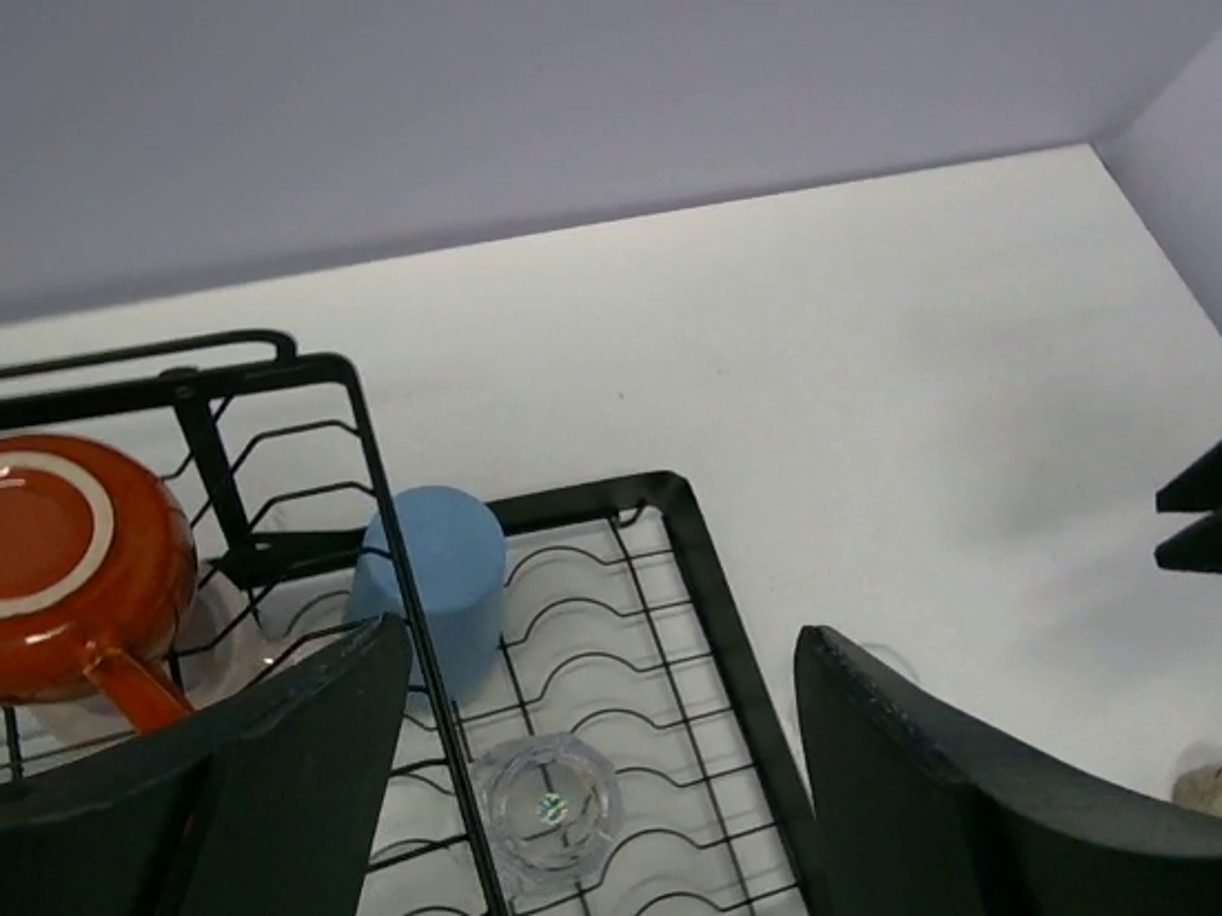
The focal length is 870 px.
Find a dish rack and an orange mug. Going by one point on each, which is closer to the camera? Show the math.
Dish rack: at (704, 914), depth ~ 48.9 cm
Orange mug: at (63, 560), depth ~ 24.1 cm
Compare the depths: 24.1 < 48.9
Closer to the camera: orange mug
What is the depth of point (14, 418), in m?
0.268
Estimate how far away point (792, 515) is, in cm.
61.6
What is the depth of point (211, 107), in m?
0.454
